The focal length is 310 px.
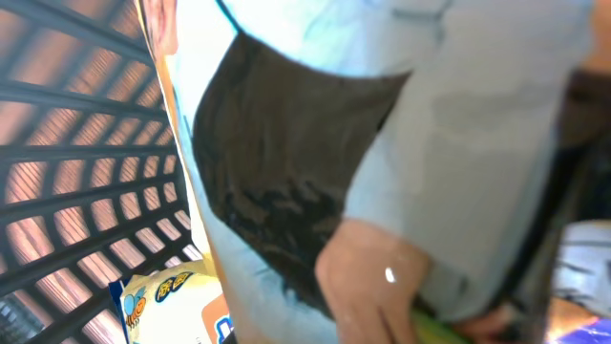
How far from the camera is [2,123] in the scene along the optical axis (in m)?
0.131

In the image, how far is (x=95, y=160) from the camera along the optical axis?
0.634 feet

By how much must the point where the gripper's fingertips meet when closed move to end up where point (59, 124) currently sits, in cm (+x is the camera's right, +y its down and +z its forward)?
(-12.4, -5.8, 5.9)

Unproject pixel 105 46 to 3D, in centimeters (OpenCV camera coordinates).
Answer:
(-9.4, -5.9, 14.3)

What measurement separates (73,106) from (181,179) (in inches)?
5.54

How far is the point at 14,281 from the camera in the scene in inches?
5.96

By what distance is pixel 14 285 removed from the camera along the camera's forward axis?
151 millimetres

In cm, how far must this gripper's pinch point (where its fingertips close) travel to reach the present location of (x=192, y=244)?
19.3

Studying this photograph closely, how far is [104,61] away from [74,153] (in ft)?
0.202

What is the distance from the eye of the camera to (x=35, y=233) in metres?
0.166

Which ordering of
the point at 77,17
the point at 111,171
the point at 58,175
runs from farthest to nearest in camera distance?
the point at 111,171, the point at 58,175, the point at 77,17

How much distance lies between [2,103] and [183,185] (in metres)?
0.171

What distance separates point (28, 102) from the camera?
13.3 centimetres

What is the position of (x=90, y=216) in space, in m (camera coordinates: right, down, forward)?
(-0.139, 0.028, 0.197)

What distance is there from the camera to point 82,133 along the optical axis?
170 mm

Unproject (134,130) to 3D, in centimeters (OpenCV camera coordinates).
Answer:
(-11.5, -2.8, 20.5)

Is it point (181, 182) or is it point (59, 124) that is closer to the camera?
point (59, 124)

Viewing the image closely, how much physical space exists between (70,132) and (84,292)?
0.293 feet

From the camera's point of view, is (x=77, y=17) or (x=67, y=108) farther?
(x=67, y=108)

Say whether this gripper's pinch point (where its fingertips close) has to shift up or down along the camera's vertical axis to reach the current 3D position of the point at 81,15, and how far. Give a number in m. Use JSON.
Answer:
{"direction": "up", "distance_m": 0.097}

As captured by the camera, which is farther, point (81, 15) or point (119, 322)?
point (119, 322)

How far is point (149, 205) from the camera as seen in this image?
246 millimetres

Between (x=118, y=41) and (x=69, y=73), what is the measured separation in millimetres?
26

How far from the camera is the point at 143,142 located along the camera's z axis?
8.81 inches

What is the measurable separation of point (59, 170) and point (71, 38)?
0.082 meters

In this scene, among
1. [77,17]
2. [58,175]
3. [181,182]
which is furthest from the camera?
[181,182]
